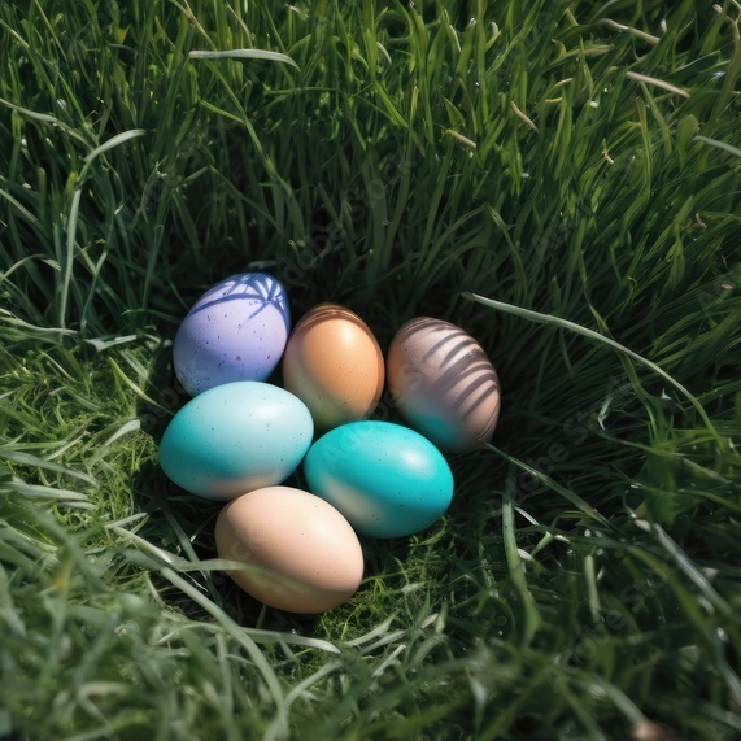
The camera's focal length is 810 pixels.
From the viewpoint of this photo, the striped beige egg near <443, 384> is 30 centimeters away.
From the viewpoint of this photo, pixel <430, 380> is 31 centimeters away.
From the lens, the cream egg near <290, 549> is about 28 centimeters away.
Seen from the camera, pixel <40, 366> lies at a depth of 33 centimeters.
